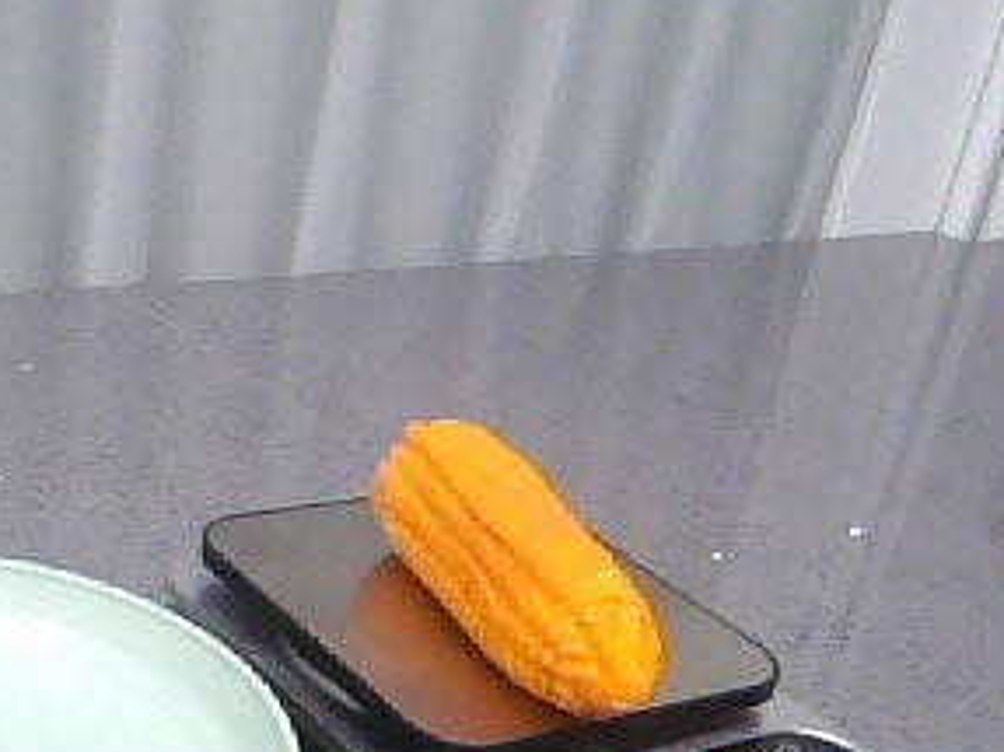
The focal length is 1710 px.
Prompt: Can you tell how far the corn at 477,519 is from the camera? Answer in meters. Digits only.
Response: 0.492

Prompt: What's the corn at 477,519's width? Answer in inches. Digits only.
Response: 1.8

